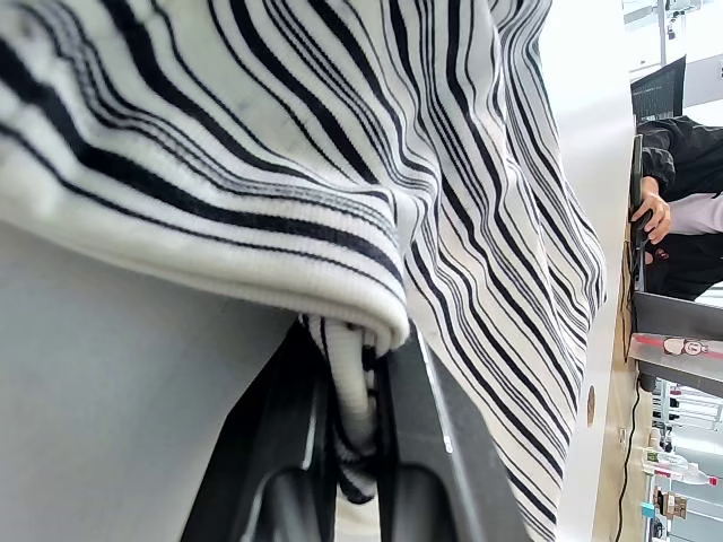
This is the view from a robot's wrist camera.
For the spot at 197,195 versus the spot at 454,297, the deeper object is the spot at 454,297.
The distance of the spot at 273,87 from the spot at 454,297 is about 9.2 cm.
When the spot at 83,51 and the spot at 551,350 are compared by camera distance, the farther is the spot at 551,350.
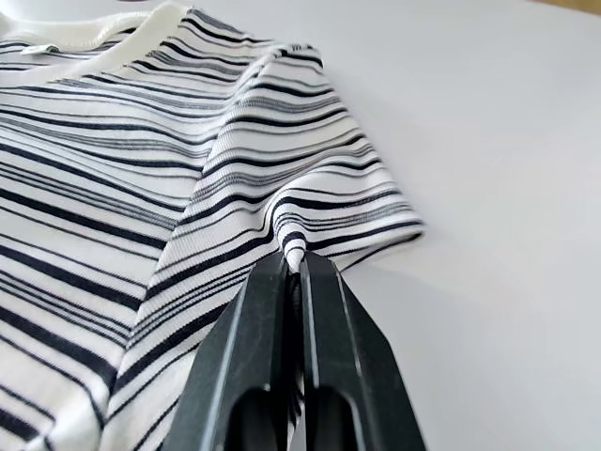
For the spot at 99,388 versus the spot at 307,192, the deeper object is the spot at 307,192.
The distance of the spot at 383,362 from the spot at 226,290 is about 5.6 cm.
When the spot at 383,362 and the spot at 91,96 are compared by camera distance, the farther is the spot at 91,96.
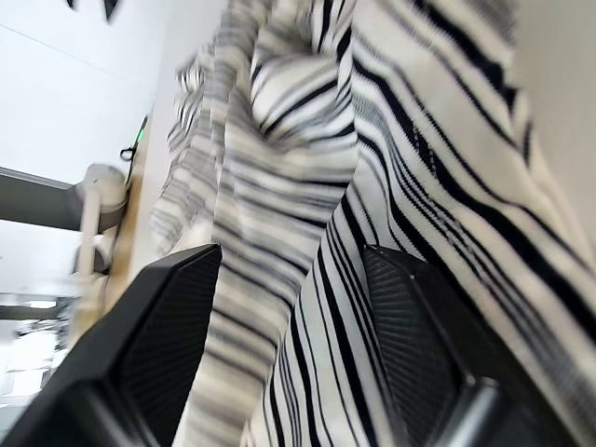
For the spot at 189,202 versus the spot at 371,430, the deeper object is the spot at 189,202.
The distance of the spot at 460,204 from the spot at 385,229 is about 2.2 cm.
